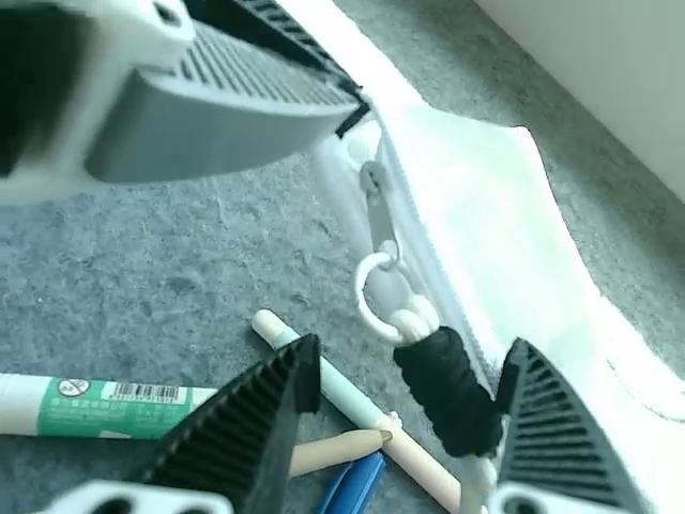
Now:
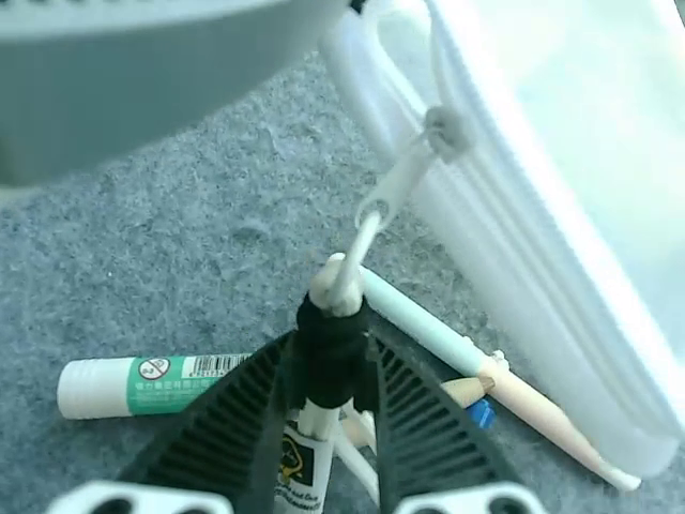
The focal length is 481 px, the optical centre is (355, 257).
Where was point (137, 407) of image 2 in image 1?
[47, 423]
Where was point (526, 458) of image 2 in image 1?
[410, 512]
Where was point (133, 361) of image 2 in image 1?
[51, 379]
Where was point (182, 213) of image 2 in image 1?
[124, 257]
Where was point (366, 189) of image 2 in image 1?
[295, 262]
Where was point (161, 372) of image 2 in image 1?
[80, 391]
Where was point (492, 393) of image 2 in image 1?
[386, 448]
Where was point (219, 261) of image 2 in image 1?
[152, 303]
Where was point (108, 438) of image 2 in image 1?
[5, 457]
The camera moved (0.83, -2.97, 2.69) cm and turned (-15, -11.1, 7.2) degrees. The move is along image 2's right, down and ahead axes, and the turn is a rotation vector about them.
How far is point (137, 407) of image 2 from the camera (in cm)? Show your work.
Match in image 1: (47, 423)
Lens distortion: small
Corrected for the turn = (47, 423) rotated by (15, 11.1, -7.2) degrees = (190, 309)
Disparity in y = 309 - 407 = -98 px
Pixels from centre = 309 - 257 = 52 px
Depth = (focal length × move down - pixels from centre × move ahead) / disparity = (481 × (-2.97) - 52 × 2.69) / (-98) = (-1428.57 - 139.88) / (-98) = -1568.45 / (-98) = 16.0 cm
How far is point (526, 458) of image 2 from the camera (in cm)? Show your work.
Match in image 1: (410, 512)
Lens distortion: small
Corrected for the turn = (410, 512) rotated by (15, 11.1, -7.2) degrees = (521, 361)
Disparity in y = 361 - 458 = -97 px
Pixels from centre = 361 - 257 = 104 px
Depth = (focal length × move down - pixels from centre × move ahead) / disparity = (481 × (-2.97) - 104 × 2.69) / (-97) = (-1428.57 - 279.76) / (-97) = -1708.33 / (-97) = 17.6 cm
